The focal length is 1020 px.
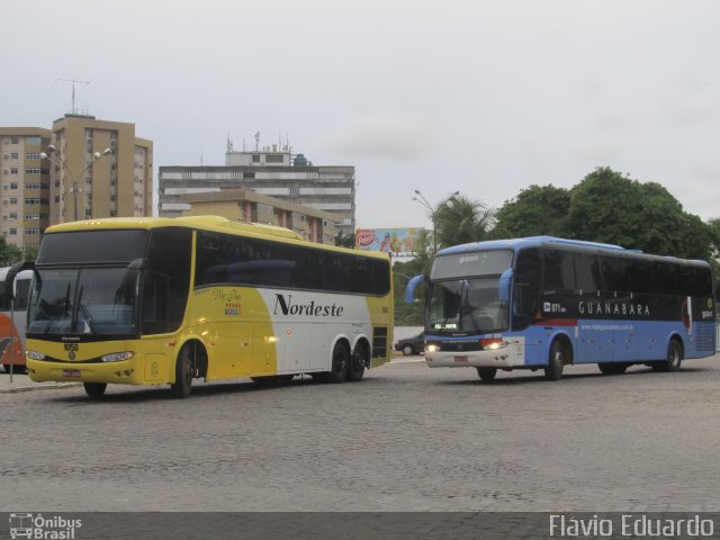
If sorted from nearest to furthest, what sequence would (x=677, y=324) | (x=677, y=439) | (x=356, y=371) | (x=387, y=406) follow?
(x=677, y=439)
(x=387, y=406)
(x=356, y=371)
(x=677, y=324)

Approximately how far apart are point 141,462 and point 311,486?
247cm

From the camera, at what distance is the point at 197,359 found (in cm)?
2059

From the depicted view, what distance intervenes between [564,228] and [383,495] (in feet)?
234

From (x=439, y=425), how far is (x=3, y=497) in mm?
7366

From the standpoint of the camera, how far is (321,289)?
25.6 meters

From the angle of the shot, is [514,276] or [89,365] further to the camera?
[514,276]

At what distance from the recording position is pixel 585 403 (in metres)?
19.0

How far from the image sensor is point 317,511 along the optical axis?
8086mm

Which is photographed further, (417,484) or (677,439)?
(677,439)

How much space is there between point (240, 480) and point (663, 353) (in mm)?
25052

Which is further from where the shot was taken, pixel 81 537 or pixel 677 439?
pixel 677 439

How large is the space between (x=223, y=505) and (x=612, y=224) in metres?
70.1

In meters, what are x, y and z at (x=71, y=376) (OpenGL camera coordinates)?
(-5.24, -1.93, -18.62)

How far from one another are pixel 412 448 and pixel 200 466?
270cm

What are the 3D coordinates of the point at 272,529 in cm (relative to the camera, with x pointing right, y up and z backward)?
(-62, -186, -734)

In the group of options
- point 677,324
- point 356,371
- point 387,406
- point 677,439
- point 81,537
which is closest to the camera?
point 81,537

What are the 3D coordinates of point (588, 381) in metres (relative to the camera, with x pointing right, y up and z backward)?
(5.91, -2.89, -26.47)

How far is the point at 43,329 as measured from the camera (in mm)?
18969

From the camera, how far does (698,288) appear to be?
3481 cm

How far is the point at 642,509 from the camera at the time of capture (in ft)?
26.2

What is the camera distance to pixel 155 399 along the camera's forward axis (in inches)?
791

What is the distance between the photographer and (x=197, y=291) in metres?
20.4
